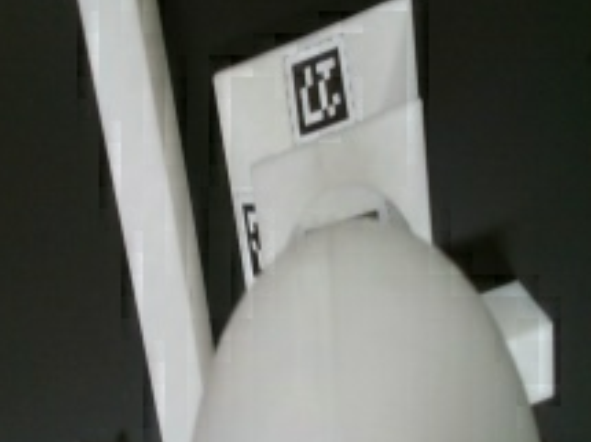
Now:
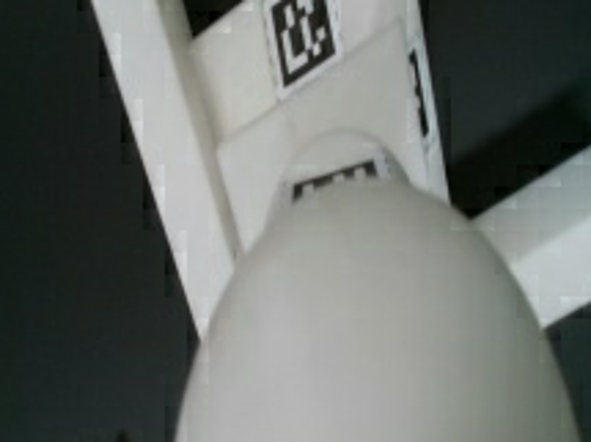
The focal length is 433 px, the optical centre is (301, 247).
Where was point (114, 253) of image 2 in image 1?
[70, 259]
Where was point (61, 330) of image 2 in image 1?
[6, 321]
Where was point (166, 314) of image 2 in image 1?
[115, 332]
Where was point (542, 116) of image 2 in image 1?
[471, 247]
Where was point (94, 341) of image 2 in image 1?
[38, 341]
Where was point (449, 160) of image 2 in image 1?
hidden
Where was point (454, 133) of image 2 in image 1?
hidden
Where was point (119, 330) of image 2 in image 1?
[65, 337]
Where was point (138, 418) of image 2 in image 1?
[74, 431]
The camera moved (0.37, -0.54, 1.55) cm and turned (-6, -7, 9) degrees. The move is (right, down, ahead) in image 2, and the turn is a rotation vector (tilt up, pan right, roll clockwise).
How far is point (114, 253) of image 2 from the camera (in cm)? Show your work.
Match in image 1: (70, 259)
Lens distortion: small
Corrected for the turn = (70, 259) rotated by (6, 7, -9) degrees = (135, 244)
Disparity in x = 135 − 114 = 21 px
Pixels from centre = 135 − 301 = -166 px
Depth = (focal length × move right − pixels from centre × move ahead) ÷ disparity = (433 × 0.37 − (-166) × 1.55) ÷ 21 = (160.21 − (-257.3)) ÷ 21 = 417.51 ÷ 21 = 19.9 cm
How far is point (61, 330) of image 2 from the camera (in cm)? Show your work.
Match in image 1: (6, 321)
Lens distortion: small, but non-square pixels can throw off triangulation
Estimated depth ≈ 20.8 cm
